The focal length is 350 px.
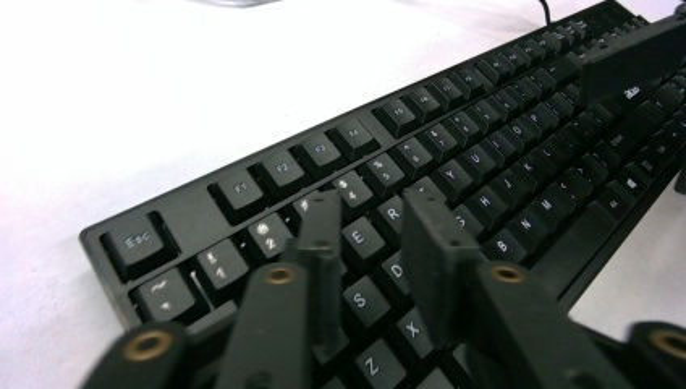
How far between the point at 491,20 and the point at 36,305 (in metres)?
0.329

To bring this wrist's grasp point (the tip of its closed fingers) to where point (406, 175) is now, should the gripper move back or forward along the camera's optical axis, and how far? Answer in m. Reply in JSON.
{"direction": "forward", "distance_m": 0.044}

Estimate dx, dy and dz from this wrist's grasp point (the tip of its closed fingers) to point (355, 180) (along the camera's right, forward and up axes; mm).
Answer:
(-5, 31, 13)

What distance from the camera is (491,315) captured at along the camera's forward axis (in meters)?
0.062

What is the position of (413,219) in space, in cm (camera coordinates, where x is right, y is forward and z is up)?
(1.9, 9.5, -0.7)

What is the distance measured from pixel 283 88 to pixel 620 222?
0.616 feet

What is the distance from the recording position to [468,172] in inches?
6.63

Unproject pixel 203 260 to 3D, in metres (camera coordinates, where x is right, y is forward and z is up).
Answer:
(-0.046, 0.116, -0.022)

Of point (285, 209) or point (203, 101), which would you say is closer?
point (285, 209)

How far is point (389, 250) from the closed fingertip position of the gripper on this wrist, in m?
0.029

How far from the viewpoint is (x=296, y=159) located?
0.489ft

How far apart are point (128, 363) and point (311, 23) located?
0.224 m

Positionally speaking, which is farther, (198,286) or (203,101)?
(203,101)

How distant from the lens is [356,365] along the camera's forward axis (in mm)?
112

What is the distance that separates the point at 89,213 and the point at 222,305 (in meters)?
0.070

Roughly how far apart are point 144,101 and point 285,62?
0.079 m

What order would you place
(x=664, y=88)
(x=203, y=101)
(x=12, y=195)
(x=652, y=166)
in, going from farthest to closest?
(x=664, y=88) → (x=652, y=166) → (x=203, y=101) → (x=12, y=195)

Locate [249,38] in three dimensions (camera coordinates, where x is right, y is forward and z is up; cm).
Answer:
(-5.6, 20.9, 9.4)

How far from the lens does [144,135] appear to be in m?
0.159

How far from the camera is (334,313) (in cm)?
7.9

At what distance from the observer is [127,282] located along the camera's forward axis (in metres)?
0.112

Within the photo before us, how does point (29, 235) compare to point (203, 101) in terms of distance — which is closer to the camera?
point (29, 235)

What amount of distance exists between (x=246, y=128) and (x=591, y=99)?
162mm

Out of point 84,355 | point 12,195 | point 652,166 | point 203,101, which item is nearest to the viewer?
point 84,355

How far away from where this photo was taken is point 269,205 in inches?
5.34

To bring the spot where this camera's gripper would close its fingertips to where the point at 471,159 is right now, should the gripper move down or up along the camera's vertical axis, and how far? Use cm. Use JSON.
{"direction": "up", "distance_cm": 2.4}

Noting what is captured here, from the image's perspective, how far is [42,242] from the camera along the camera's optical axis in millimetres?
127
